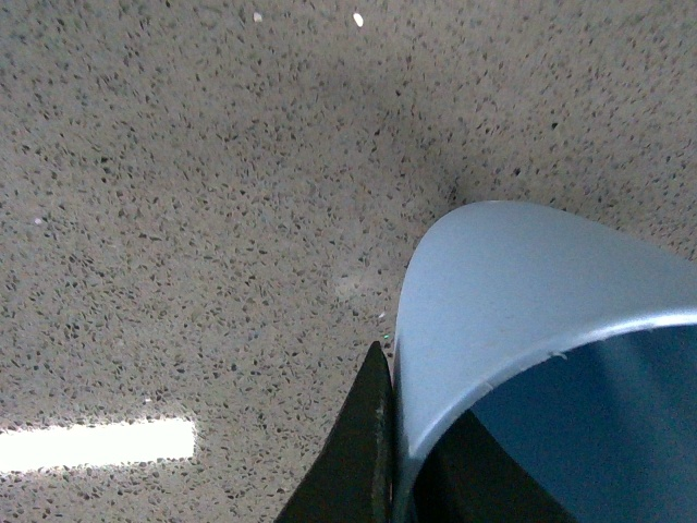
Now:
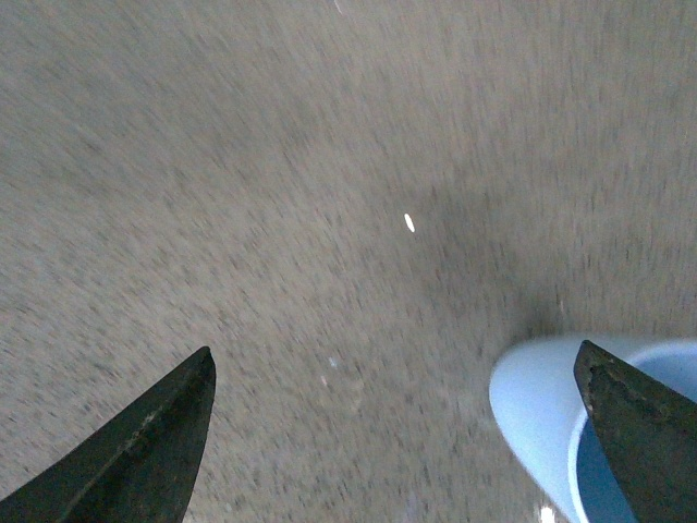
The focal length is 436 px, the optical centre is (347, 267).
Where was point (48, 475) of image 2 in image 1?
on the gripper
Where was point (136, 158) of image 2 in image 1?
out of view
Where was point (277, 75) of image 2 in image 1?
out of view
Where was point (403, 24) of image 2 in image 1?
out of view
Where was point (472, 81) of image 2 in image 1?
out of view
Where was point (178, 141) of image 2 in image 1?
out of view
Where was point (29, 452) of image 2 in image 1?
out of view
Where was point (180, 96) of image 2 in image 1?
out of view
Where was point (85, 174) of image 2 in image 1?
out of view
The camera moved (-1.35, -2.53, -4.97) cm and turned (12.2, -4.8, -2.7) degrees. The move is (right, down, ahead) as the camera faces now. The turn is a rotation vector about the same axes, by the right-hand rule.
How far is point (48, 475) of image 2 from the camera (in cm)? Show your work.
Match in image 1: it moves with the camera, so can't triangulate
Estimated depth ≈ 6.2 cm
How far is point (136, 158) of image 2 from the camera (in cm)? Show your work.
Match in image 1: out of view, so can't triangulate
Estimated depth ≈ 24.3 cm
